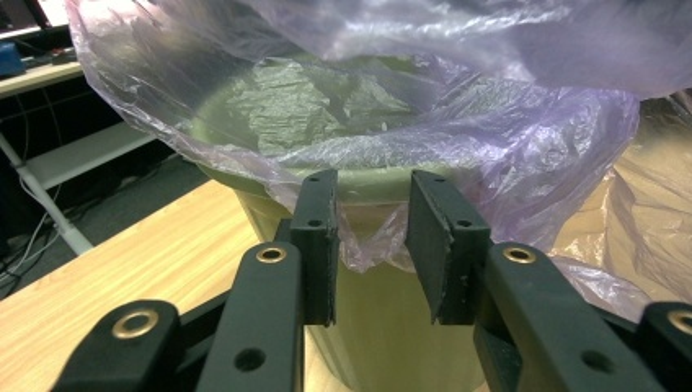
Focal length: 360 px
Prompt: Along the viewing direction, how far away is the bin at (384, 325)? (Unit: cm) Roughly is fine. Just the number.
Response: 19

Prompt: Which has the larger distance to the camera, pixel (371, 281) or pixel (278, 291)?
Response: pixel (371, 281)

Prompt: The bin at (384, 325) and pixel (51, 291): distance? (Unit: cm) Roughly is fine. Just the number.
Response: 41

Prompt: depth from camera for pixel (154, 200)
(Unit: cm) Roughly is fine. Just the number.
Response: 187

Prompt: depth check: pixel (306, 214) beyond pixel (51, 291)?
Response: No

Prompt: Between pixel (141, 234) and pixel (385, 371), what's closest to the camera?
Response: pixel (385, 371)

Prompt: Distance from pixel (371, 281) to pixel (278, 291)? (Unit: cm) Roughly is fine. Just the number.
Response: 11

